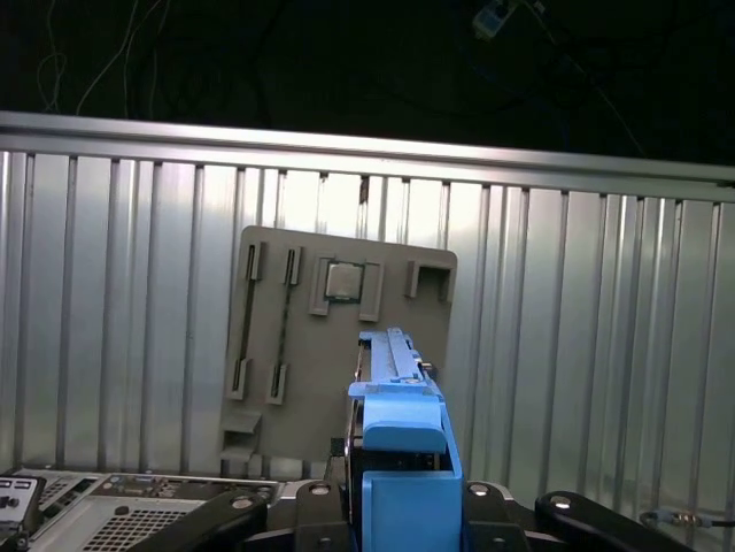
Q: Find the difference in distance from the camera, the ribbed metal table located at 116,288 versus the blue-framed disk located at 408,454. Reply in plain English.
A: The extra depth of the ribbed metal table located at 116,288 over the blue-framed disk located at 408,454 is 12.6 in.
Q: Estimate depth: the grey slotted tray located at 276,335. Reply in plain English.
A: Measured from the camera, the grey slotted tray located at 276,335 is 16.9 in away.
Q: Give me the depth of the spot at 117,330. Reply in plain English.
A: Relative to the camera, the spot at 117,330 sits at a depth of 17.0 in.
Q: Please tell me the depth of the ribbed tabletop located at 574,344 as seen from the camera. Reply in plain English.
A: Seen from the camera, the ribbed tabletop located at 574,344 lies at a depth of 17.7 in.
Q: Which is farther from the spot the photo was taken from, the spot at 201,90 or the spot at 60,124? Reply in plain English.
A: Of the spot at 201,90 and the spot at 60,124, the camera is farther from the spot at 201,90.
Q: Is the spot at 586,298 less than 8.1 in out from the lens?
A: Nope.
Q: How far into the scene is the spot at 137,307, counting from the camera? Reply in plain English.
A: The picture puts the spot at 137,307 at a depth of 17.0 in.
Q: What depth would a depth sensor at the camera report for the spot at 109,378? Reply in plain English.
A: The picture puts the spot at 109,378 at a depth of 17.1 in.
